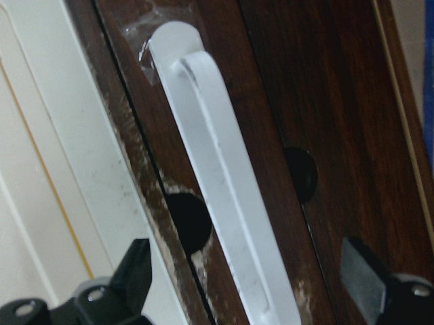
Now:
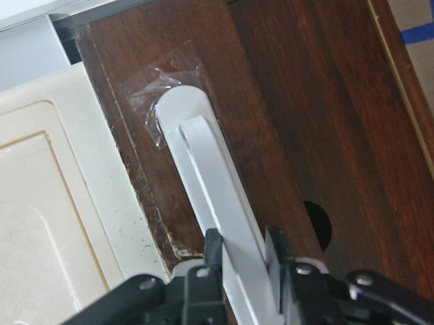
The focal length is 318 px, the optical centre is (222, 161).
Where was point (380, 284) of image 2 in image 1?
on the gripper
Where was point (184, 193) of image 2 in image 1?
[174, 132]
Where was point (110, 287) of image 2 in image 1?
[80, 242]
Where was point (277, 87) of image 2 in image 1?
[273, 23]
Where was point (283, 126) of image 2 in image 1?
[278, 67]
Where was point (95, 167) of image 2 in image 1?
[62, 96]
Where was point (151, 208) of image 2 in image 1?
[134, 148]
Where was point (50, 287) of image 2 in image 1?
[0, 245]
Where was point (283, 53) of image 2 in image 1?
out of view
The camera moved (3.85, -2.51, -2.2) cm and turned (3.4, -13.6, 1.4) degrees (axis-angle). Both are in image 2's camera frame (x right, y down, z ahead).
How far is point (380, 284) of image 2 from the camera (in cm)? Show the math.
In image 1: it moves with the camera, so can't triangulate
Estimated depth ~ 10.0 cm
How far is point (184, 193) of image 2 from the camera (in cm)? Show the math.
In image 1: (174, 132)
Lens distortion: small
Without the rotation = (174, 132) rotated by (-3.4, 13.6, -1.4) degrees = (250, 151)
Parallax in x = 250 - 184 = 66 px
Pixels from centre = 250 - 222 = 28 px
Depth = (focal length * move right - pixels from centre * move ahead) / parallax = (318 * 3.85 - 28 * (-2.2)) / 66 = (1224.3 - (-61.6)) / 66 = 1285.9 / 66 = 19.5 cm
